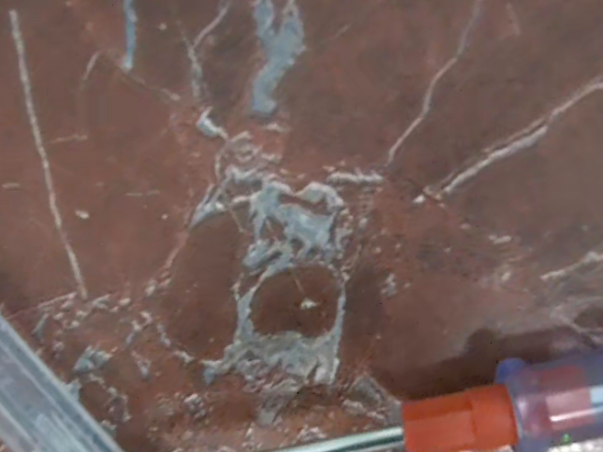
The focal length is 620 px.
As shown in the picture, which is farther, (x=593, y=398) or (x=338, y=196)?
(x=338, y=196)

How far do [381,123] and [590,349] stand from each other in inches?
2.59

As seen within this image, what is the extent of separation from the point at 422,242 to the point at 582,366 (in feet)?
0.14

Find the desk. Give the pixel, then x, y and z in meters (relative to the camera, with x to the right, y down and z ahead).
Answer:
[416,13], at (0.025, -0.041, 0.138)

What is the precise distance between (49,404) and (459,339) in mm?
91

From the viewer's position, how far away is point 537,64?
0.14 m

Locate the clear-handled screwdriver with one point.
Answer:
(26, 412)

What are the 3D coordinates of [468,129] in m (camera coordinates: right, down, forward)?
(0.037, -0.019, 0.137)

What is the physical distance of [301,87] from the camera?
0.14m

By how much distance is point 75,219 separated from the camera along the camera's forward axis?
0.478 feet

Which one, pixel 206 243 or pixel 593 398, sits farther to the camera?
pixel 206 243

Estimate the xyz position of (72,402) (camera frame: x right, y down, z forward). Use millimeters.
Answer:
(-50, 37, 136)

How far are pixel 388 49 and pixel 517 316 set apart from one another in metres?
0.06

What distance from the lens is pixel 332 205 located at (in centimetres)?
13.9

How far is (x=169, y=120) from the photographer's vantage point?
0.471 feet

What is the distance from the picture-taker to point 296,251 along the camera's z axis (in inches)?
5.52

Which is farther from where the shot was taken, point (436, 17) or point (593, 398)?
point (436, 17)

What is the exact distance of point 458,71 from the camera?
0.449ft

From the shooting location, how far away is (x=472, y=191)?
5.37 inches
